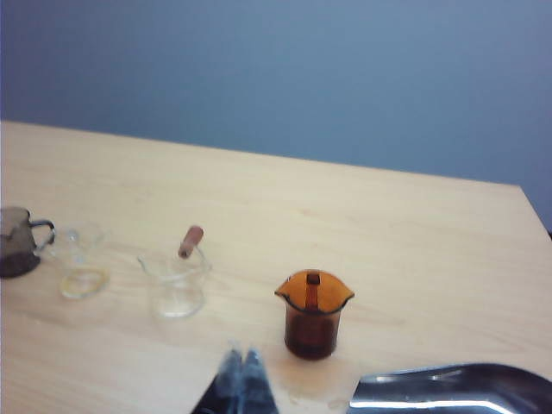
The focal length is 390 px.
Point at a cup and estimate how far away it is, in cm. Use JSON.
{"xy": [20, 258], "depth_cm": 44.4}
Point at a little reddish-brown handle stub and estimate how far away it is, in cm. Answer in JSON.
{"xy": [194, 235], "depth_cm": 45.5}
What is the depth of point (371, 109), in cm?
71.7
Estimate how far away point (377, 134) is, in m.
0.74
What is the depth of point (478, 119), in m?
0.69
